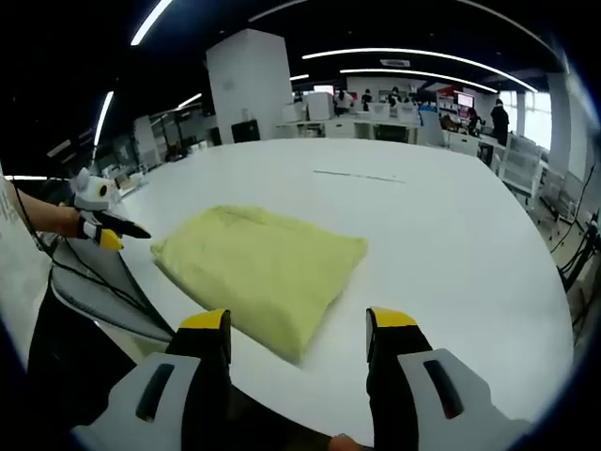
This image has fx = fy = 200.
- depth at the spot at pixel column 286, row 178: 61 cm
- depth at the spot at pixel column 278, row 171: 68 cm
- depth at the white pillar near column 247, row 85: 248 cm
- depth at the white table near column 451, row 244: 27 cm
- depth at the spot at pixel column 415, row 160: 65 cm
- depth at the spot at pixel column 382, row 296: 22 cm
